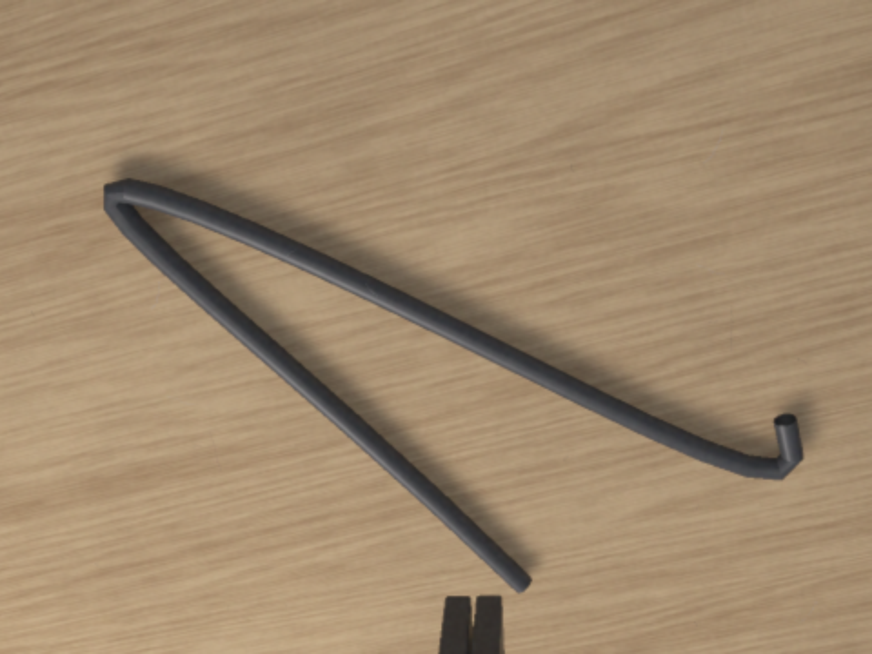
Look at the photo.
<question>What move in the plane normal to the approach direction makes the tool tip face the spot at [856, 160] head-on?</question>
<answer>right: 3.8 inches, up: 1.9 inches</answer>
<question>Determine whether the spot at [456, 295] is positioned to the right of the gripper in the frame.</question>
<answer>no</answer>
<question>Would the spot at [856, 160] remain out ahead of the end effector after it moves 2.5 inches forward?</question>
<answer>yes</answer>
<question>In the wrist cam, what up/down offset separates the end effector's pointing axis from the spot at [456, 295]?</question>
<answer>up: 0.3 inches</answer>
